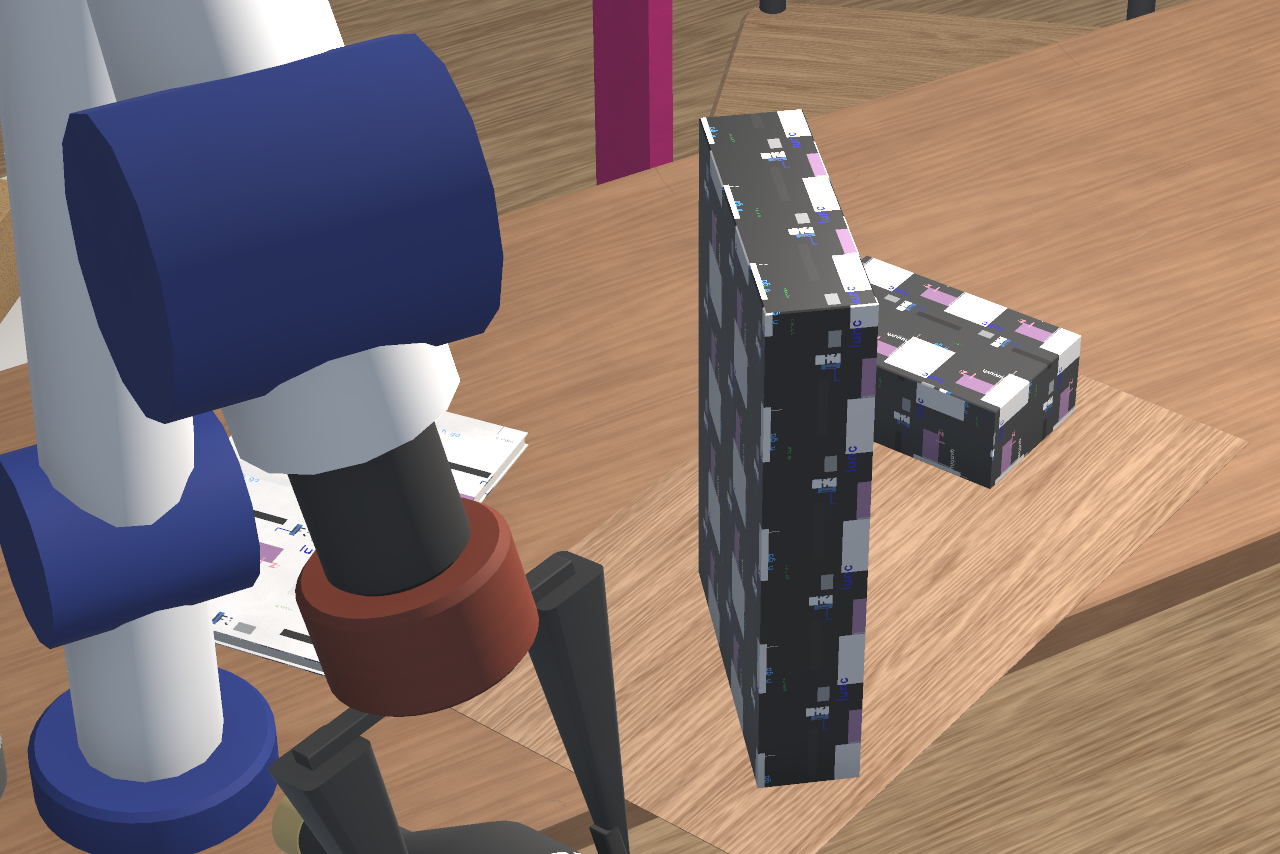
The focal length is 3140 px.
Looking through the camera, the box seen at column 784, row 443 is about 1.56 m away.
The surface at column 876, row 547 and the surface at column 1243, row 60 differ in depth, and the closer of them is the surface at column 876, row 547.
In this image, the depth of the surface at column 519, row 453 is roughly 1.95 m.
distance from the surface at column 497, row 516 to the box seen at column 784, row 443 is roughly 0.51 m
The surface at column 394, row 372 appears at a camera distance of 0.99 m.
